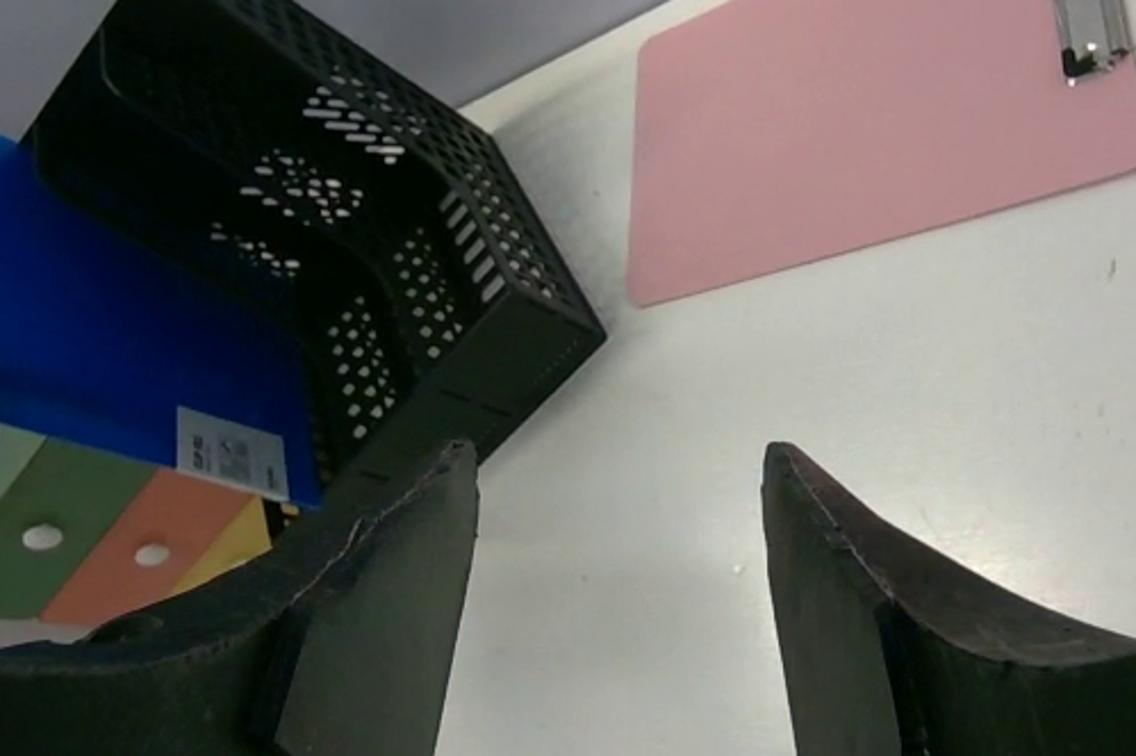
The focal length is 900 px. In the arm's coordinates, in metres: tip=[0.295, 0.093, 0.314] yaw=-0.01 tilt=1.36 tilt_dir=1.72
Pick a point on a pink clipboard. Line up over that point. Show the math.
Pink clipboard: pixel (879, 94)
Going straight down, the gripper lands at: (1086, 642)
Gap right in the picture ≈ -0.053 m
Gap up in the picture ≈ 0.307 m
Picture right, in the arm's axes = (cos(yaw), sin(yaw)) = (cos(-0.01), sin(-0.01)) = (1.000, -0.010)
Picture up, in the arm's axes = (-sin(yaw), cos(yaw)) = (0.010, 1.000)
Move = gap right * picture right + gap up * picture up = -0.053 * (1.000, -0.010) + 0.307 * (0.010, 1.000) = (-0.050, 0.308) m
Goal = tip + move = (0.295, 0.093) + (-0.050, 0.308) = (0.245, 0.401) m
Distance to move = sqrt((-0.050)^2 + 0.308^2) = 0.312 m
Lined up to begin with (within 0.02 m)? 0.312 >= 0.02, so no
